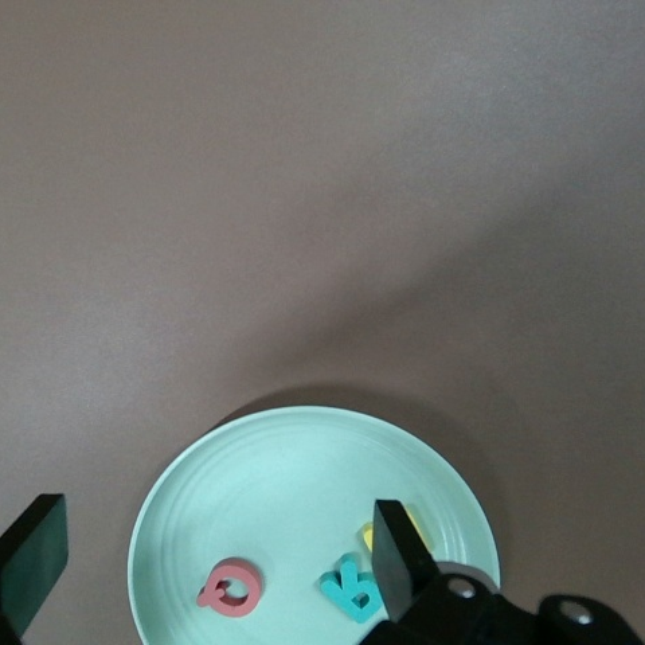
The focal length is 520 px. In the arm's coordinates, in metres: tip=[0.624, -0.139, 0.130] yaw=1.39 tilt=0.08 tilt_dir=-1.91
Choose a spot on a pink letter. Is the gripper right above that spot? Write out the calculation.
Pink letter: pixel (230, 589)
Spot straight below the gripper: (251, 427)
Offset right in the image ~ -0.016 m
Offset up in the image ~ -0.103 m
Image right, in the arm's axes = (cos(yaw), sin(yaw)) = (cos(1.39), sin(1.39)) = (0.180, 0.984)
Image up, in the arm's axes = (-sin(yaw), cos(yaw)) = (-0.984, 0.180)
Move = offset right * image right + offset up * image up = -0.016 * (0.180, 0.984) + (-0.103) * (-0.984, 0.180) = (0.098, -0.034) m
Target = tip + move = (0.624, -0.139) + (0.098, -0.034) = (0.722, -0.173) m
Distance to move = sqrt(0.098**2 + (-0.034)**2) = 0.104 m
Lined up (within 0.02 m)? 0.104 >= 0.02, so no
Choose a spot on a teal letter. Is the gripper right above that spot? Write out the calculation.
Teal letter: pixel (351, 589)
Spot straight below the gripper: (251, 427)
Offset right in the image ~ 0.054 m
Offset up in the image ~ -0.095 m
Image right, in the arm's axes = (cos(yaw), sin(yaw)) = (cos(1.39), sin(1.39)) = (0.180, 0.984)
Image up, in the arm's axes = (-sin(yaw), cos(yaw)) = (-0.984, 0.180)
Move = offset right * image right + offset up * image up = 0.054 * (0.180, 0.984) + (-0.095) * (-0.984, 0.180) = (0.103, 0.036) m
Target = tip + move = (0.624, -0.139) + (0.103, 0.036) = (0.727, -0.103) m
Distance to move = sqrt(0.103**2 + 0.036**2) = 0.109 m
Lined up (within 0.02 m)? 0.109 >= 0.02, so no
